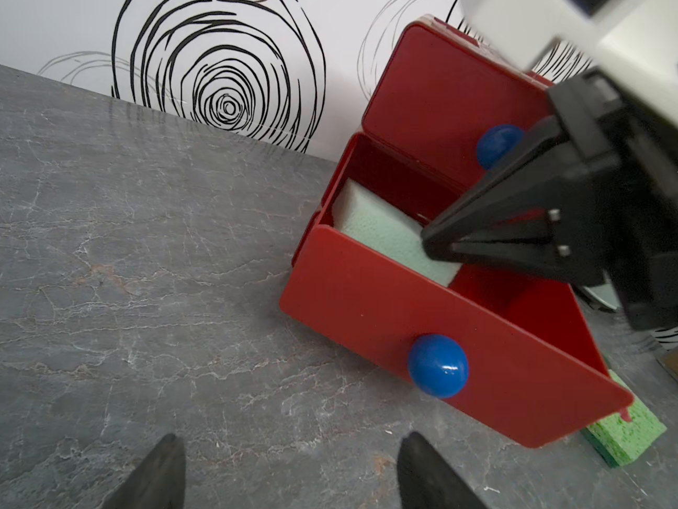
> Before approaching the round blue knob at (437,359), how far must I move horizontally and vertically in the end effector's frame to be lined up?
The gripper should go 76 mm to the right and 42 mm down.
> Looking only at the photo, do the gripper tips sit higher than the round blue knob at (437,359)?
No.
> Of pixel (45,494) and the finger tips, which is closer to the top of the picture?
The finger tips are nearer the top of the picture than pixel (45,494).
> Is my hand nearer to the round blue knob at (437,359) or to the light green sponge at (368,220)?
The closer one is the round blue knob.
